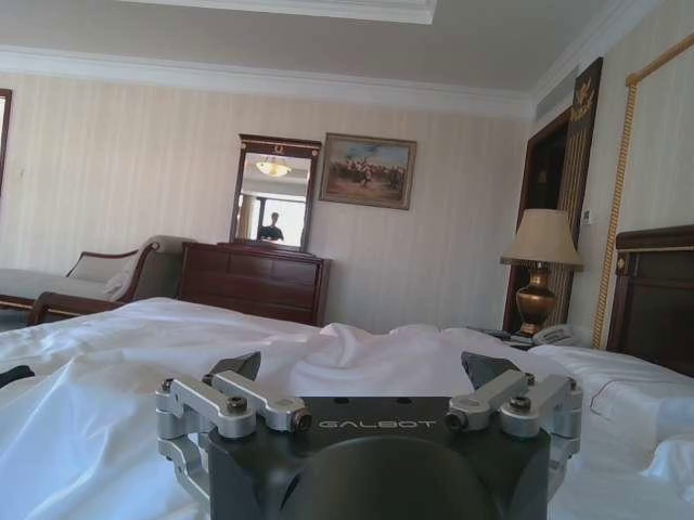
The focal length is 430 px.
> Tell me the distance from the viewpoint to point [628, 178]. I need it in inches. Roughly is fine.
It's roughly 79 in from the lens.
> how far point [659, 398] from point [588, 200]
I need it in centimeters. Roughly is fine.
The distance is about 158 cm.
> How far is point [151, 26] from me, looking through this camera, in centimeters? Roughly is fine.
Depth: 323 cm.
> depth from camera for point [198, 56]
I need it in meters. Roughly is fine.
I'd say 3.66 m.
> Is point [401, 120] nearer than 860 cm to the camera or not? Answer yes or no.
Yes
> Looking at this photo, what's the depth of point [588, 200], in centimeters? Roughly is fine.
About 237 cm from the camera.
